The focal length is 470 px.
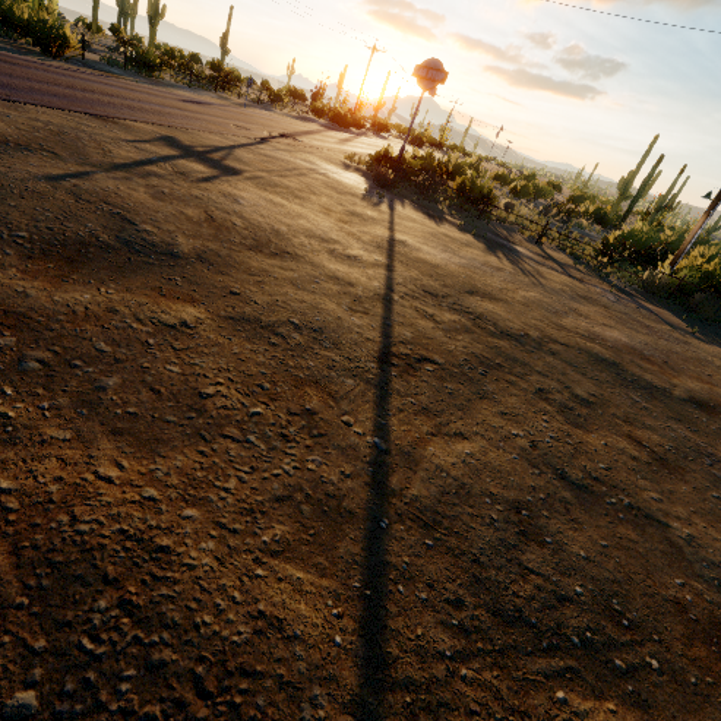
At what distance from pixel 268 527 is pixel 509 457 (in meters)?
2.75

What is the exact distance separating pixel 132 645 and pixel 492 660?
2.05m

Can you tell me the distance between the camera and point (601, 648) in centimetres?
326

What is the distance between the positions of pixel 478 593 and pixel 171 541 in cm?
207

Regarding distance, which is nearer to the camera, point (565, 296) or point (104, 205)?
point (104, 205)

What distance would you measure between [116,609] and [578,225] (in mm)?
36678

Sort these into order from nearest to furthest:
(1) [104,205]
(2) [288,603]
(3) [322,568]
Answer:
(2) [288,603]
(3) [322,568]
(1) [104,205]

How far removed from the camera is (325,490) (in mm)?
3530

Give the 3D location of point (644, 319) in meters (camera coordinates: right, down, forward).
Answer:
(7.62, -1.10, 13.48)

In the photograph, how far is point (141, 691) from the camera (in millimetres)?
2008

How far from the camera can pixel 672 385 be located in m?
8.73

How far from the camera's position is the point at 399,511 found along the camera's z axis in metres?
3.65

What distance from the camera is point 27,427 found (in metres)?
2.95

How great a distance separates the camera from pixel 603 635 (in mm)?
3351

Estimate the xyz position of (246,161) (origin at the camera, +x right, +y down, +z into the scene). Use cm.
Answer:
(-327, -562, 1308)

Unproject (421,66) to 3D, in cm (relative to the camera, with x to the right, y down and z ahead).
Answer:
(250, -1245, 2035)

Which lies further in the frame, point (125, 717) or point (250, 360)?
point (250, 360)

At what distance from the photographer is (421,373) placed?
5.77m

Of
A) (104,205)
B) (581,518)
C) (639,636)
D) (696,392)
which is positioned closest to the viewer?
(639,636)

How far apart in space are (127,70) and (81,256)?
2592cm

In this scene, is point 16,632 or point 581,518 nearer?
point 16,632

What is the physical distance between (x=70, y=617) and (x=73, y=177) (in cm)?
695

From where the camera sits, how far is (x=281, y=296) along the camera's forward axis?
6.17 m
